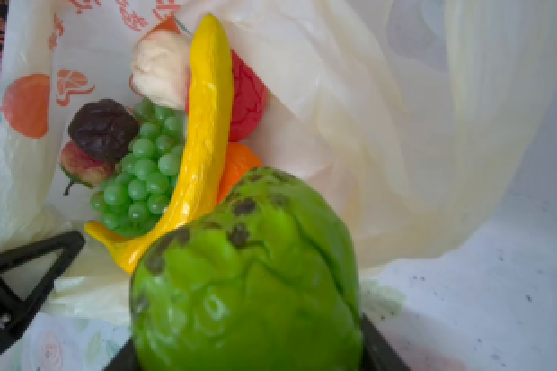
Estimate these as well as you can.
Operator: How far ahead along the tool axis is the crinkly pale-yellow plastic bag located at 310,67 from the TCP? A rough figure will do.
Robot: 3 inches
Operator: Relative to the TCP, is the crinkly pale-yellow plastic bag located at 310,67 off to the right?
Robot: Yes
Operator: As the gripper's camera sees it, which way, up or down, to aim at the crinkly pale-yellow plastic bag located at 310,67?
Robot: Up
